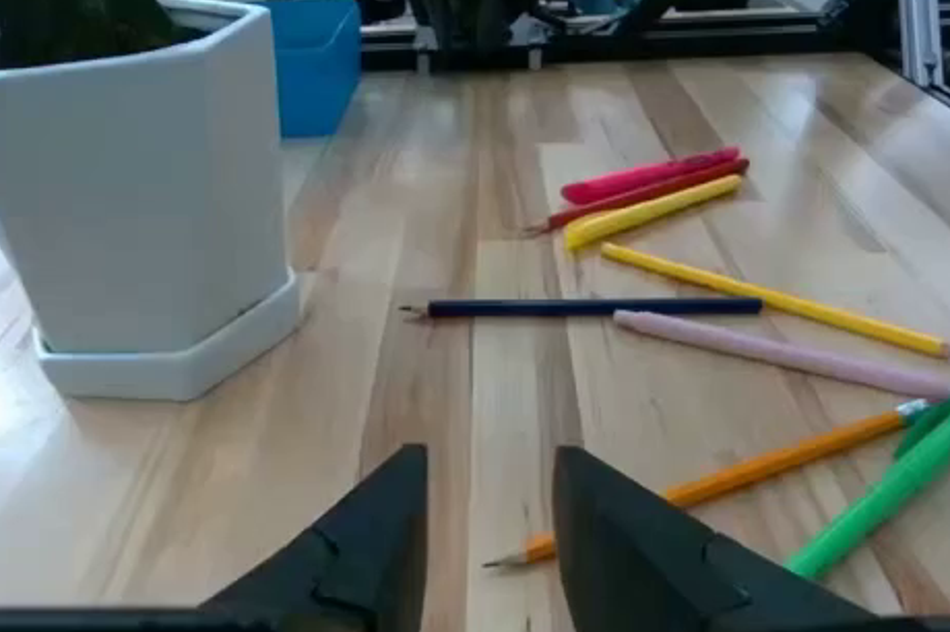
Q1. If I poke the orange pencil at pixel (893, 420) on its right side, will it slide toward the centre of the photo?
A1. yes

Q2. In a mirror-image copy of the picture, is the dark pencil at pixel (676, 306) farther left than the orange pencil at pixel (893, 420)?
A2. no

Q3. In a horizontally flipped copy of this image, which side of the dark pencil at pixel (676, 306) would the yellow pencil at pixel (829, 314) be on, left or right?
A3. left

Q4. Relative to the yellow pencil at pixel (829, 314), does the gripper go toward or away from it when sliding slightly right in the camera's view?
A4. toward

